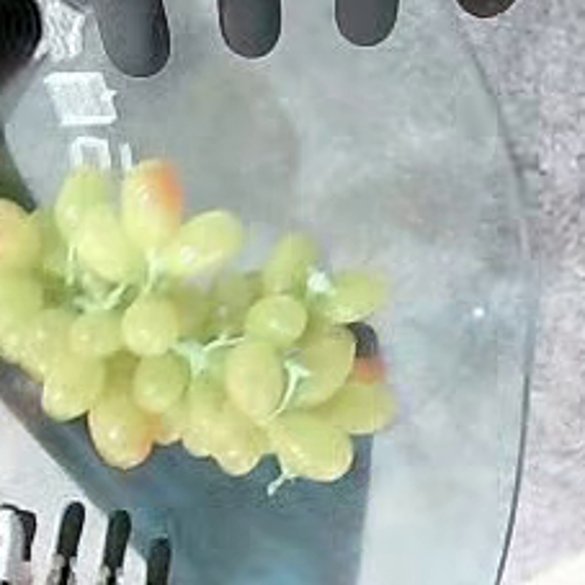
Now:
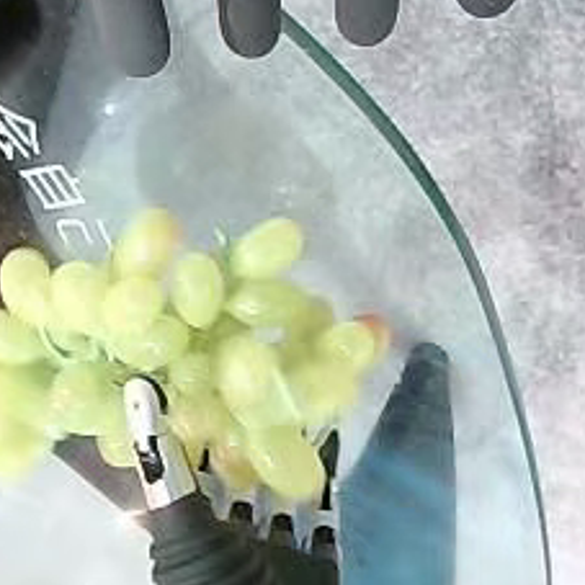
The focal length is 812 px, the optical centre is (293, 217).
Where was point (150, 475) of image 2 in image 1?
moved
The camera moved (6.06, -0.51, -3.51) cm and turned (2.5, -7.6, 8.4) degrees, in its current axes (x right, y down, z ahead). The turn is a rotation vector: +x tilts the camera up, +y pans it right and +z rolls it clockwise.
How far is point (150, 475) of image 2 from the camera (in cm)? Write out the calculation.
Same point in image 1: it moved, so can't triangulate
Depth by eye ≈ 29.5 cm
